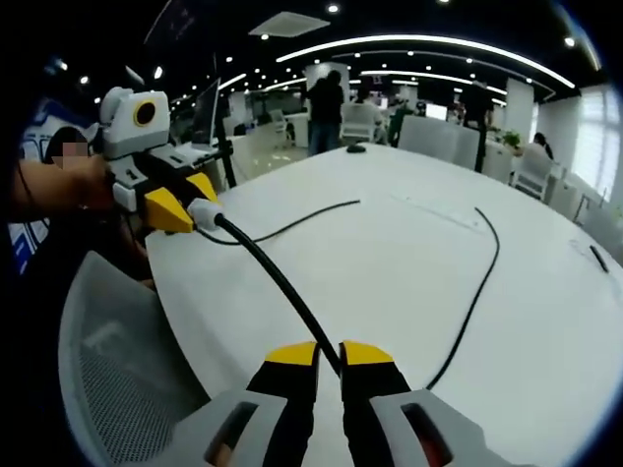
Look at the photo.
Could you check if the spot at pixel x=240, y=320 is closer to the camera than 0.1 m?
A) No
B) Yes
A
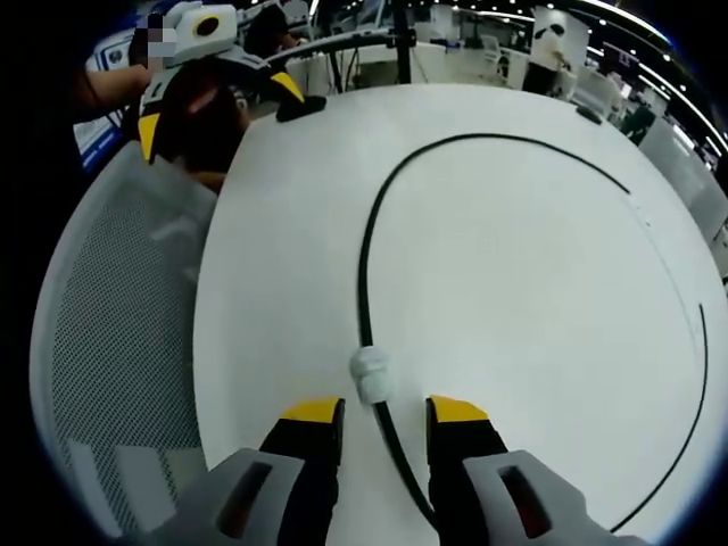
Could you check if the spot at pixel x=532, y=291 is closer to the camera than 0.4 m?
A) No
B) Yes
B
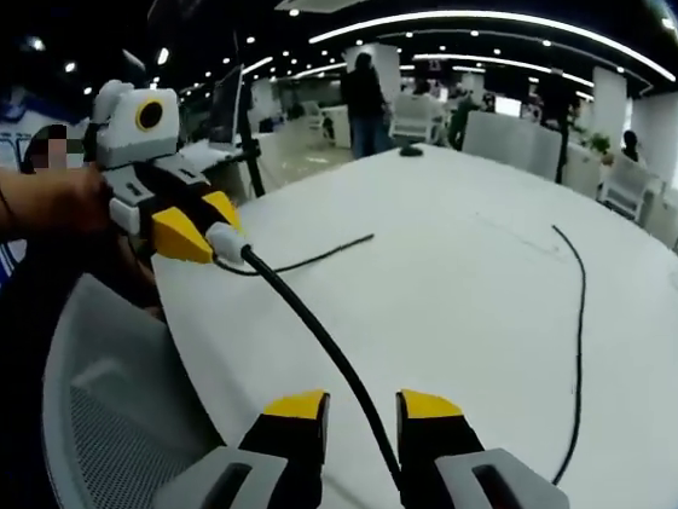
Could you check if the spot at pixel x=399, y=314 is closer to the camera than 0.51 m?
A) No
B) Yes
B
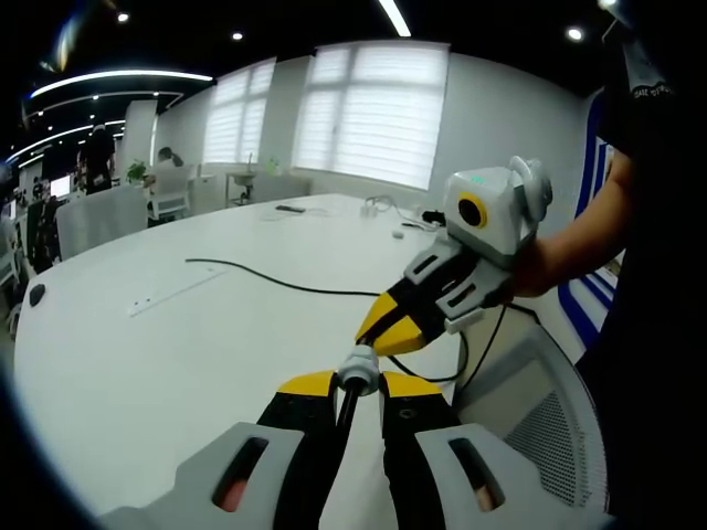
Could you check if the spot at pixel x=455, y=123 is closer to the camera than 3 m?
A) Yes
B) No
A
